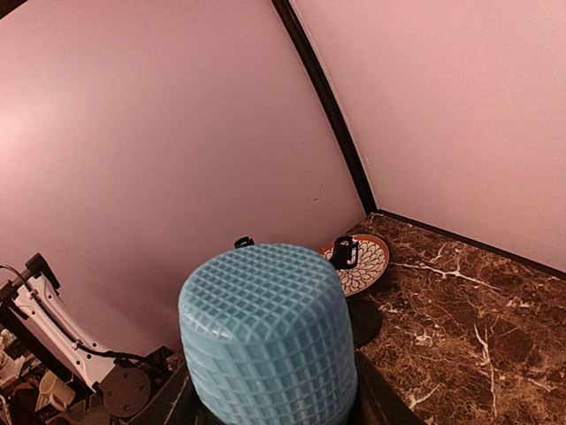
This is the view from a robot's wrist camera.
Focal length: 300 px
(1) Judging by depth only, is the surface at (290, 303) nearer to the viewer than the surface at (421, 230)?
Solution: yes
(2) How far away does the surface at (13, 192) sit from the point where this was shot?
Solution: ~0.506 meters
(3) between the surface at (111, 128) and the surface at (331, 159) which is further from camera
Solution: the surface at (331, 159)
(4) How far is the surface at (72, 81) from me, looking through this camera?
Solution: ~0.516 meters
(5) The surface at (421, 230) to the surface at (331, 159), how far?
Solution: ~0.313 meters
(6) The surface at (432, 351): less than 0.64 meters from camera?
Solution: yes
